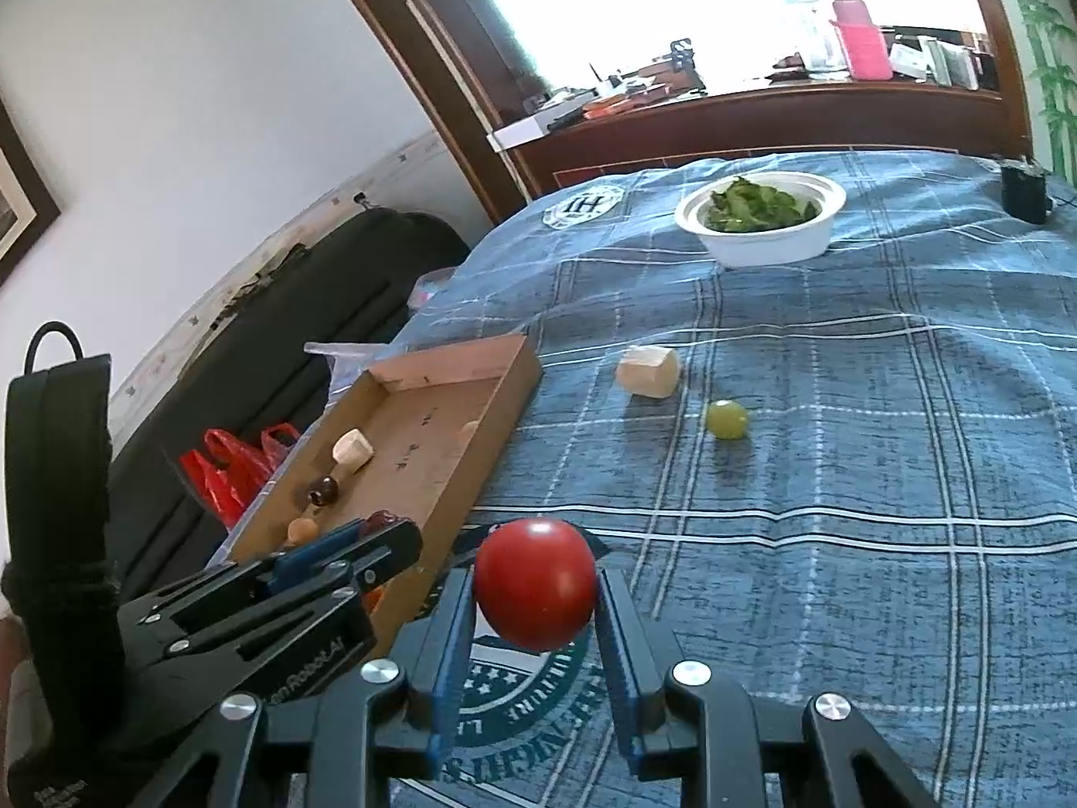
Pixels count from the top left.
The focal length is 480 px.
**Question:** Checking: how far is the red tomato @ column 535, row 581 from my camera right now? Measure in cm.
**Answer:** I'd say 10.7 centimetres.

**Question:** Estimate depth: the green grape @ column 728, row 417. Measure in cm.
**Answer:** About 23.6 centimetres.

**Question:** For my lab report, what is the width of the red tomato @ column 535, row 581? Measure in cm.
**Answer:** Maybe 2.9 centimetres.

